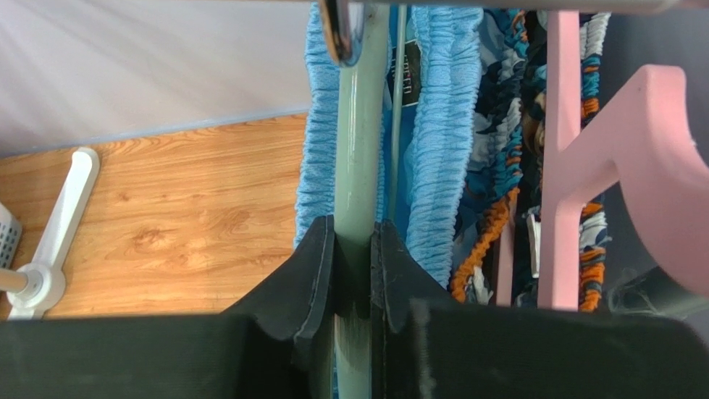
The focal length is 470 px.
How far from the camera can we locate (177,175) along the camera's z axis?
2.086ft

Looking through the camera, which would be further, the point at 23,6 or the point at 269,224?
the point at 269,224

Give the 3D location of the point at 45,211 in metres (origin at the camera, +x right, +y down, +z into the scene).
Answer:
(-0.420, 0.017, 0.629)

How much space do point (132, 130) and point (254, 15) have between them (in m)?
0.290

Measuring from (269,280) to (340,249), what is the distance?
1.25 inches

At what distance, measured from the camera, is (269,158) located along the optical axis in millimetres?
634

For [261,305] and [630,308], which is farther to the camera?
[630,308]

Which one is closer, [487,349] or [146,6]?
[487,349]

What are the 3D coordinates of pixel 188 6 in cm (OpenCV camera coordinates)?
(-16.6, -19.3, 45.4)

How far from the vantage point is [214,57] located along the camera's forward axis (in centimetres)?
53.1

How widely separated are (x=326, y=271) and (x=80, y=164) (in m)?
0.645

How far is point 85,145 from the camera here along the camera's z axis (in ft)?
2.178

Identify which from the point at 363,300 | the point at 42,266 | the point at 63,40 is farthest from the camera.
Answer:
the point at 42,266

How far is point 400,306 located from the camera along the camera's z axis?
80mm

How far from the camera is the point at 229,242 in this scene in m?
0.599

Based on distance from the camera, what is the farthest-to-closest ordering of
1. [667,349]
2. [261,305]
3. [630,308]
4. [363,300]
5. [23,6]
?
[23,6], [630,308], [363,300], [261,305], [667,349]

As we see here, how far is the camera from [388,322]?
0.071 meters

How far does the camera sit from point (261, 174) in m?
0.627

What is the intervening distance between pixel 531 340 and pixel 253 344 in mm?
24

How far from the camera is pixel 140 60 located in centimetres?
51.9

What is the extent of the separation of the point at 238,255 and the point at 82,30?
306 millimetres

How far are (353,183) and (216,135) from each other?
0.573 metres

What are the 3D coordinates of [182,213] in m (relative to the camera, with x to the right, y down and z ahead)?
(-0.227, 0.019, 0.616)
